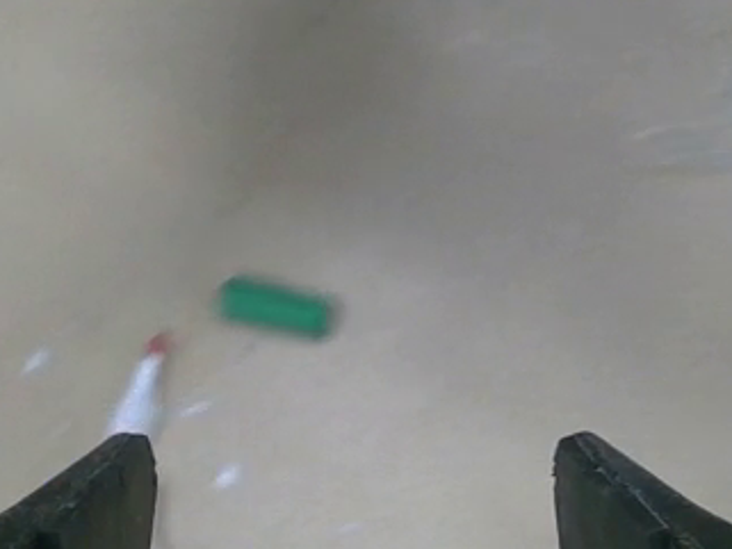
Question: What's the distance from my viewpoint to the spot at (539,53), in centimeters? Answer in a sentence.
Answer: The spot at (539,53) appears at a camera distance of 27 centimeters.

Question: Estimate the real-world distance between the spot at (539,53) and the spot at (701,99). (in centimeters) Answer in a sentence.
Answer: The segment joining the spot at (539,53) and the spot at (701,99) has a length of 4 centimeters.

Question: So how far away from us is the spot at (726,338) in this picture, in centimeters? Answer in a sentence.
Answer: The distance between the lens and the spot at (726,338) is 25 centimeters.

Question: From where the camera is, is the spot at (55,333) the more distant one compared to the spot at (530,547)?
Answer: Yes

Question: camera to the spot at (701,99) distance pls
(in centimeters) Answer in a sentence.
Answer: The spot at (701,99) is at a depth of 26 centimeters.

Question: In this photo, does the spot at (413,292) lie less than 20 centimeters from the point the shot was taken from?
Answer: No

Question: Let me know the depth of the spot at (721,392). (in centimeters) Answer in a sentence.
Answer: Relative to the camera, the spot at (721,392) sits at a depth of 25 centimeters.

